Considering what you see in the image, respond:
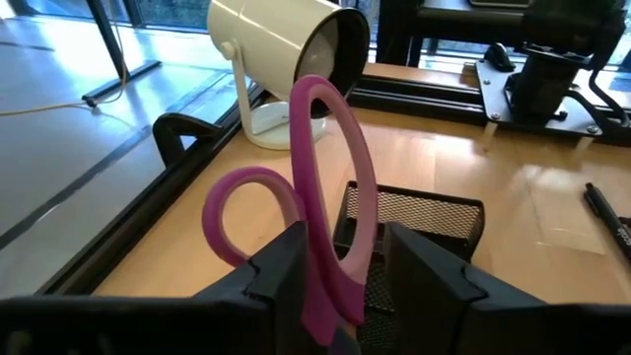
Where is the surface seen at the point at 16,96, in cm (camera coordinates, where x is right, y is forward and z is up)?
(-219.5, 229.8, 62.0)

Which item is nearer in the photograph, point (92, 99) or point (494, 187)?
point (494, 187)

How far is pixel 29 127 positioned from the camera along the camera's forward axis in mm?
1991

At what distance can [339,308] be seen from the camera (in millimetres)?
119

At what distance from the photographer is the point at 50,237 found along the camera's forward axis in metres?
1.352

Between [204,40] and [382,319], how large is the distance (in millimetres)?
3565

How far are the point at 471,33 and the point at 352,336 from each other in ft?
2.281

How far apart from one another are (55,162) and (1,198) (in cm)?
30.2

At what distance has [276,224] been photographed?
0.935ft

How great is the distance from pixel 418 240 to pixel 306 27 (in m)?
0.246

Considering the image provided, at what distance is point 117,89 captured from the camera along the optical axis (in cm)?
241.2

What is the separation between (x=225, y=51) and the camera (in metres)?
0.321

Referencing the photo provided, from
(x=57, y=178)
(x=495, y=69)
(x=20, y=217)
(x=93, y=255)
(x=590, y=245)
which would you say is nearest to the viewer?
(x=93, y=255)

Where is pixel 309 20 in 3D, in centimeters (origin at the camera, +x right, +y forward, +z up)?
(-0.8, 28.1, 14.2)

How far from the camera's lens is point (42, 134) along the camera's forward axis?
6.358 ft

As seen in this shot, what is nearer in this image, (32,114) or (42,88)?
(32,114)

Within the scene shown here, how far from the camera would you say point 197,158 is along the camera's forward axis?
339mm
